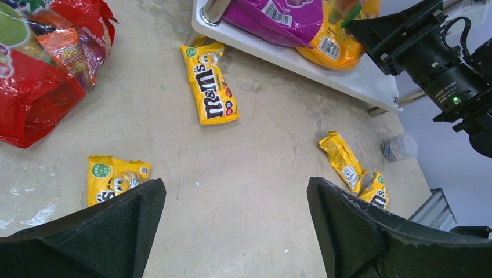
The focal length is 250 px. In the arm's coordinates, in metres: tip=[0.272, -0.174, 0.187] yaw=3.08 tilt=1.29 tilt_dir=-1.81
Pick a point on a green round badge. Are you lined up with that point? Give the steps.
Green round badge: pixel (101, 170)
Spot straight below the gripper: (162, 214)
Gap right in the image ≈ -0.070 m
Gap up in the image ≈ 0.034 m
Image right, in the arm's axes = (cos(yaw), sin(yaw)) = (cos(3.08), sin(3.08)) = (-0.998, 0.062)
Image up, in the arm's axes = (-sin(yaw), cos(yaw)) = (-0.062, -0.998)
Move = gap right × image right + gap up × image up = -0.070 × (-0.998, 0.062) + 0.034 × (-0.062, -0.998) = (0.068, -0.038) m
Target = tip + move = (0.272, -0.174) + (0.068, -0.038) = (0.340, -0.212) m
Distance to move = √(0.068² + (-0.038)²) = 0.078 m
Lined up (within 0.02 m)? 0.078 ≥ 0.02, so no
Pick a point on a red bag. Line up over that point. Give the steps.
Red bag: pixel (57, 32)
Spot straight below the gripper: (162, 214)
Gap right in the image ≈ -0.132 m
Gap up in the image ≈ 0.146 m
Image right, in the arm's axes = (cos(yaw), sin(yaw)) = (cos(3.08), sin(3.08)) = (-0.998, 0.062)
Image up, in the arm's axes = (-sin(yaw), cos(yaw)) = (-0.062, -0.998)
Move = gap right × image right + gap up × image up = -0.132 × (-0.998, 0.062) + 0.146 × (-0.062, -0.998) = (0.123, -0.154) m
Target = tip + move = (0.272, -0.174) + (0.123, -0.154) = (0.395, -0.328) m
Distance to move = √(0.123² + (-0.154)²) = 0.197 m
Lined up to begin with (within 0.02 m)? 0.197 ≥ 0.02, so no
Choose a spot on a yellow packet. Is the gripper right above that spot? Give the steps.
Yellow packet: pixel (212, 94)
Spot straight below the gripper: (162, 214)
Gap right in the image ≈ 0.039 m
Gap up in the image ≈ 0.161 m
Image right, in the arm's axes = (cos(yaw), sin(yaw)) = (cos(3.08), sin(3.08)) = (-0.998, 0.062)
Image up, in the arm's axes = (-sin(yaw), cos(yaw)) = (-0.062, -0.998)
Move = gap right × image right + gap up × image up = 0.039 × (-0.998, 0.062) + 0.161 × (-0.062, -0.998) = (-0.049, -0.158) m
Target = tip + move = (0.272, -0.174) + (-0.049, -0.158) = (0.223, -0.332) m
Distance to move = √((-0.049)² + (-0.158)²) = 0.165 m
Lined up (within 0.02 m)? 0.165 ≥ 0.02, so no
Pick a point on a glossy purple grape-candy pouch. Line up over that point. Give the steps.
Glossy purple grape-candy pouch: pixel (284, 21)
Spot straight below the gripper: (162, 214)
Gap right in the image ≈ 0.095 m
Gap up in the image ≈ 0.241 m
Image right, in the arm's axes = (cos(yaw), sin(yaw)) = (cos(3.08), sin(3.08)) = (-0.998, 0.062)
Image up, in the arm's axes = (-sin(yaw), cos(yaw)) = (-0.062, -0.998)
Move = gap right × image right + gap up × image up = 0.095 × (-0.998, 0.062) + 0.241 × (-0.062, -0.998) = (-0.110, -0.235) m
Target = tip + move = (0.272, -0.174) + (-0.110, -0.235) = (0.162, -0.409) m
Distance to move = √((-0.110)² + (-0.235)²) = 0.259 m
Lined up to begin with (within 0.02 m)? 0.259 ≥ 0.02, so no
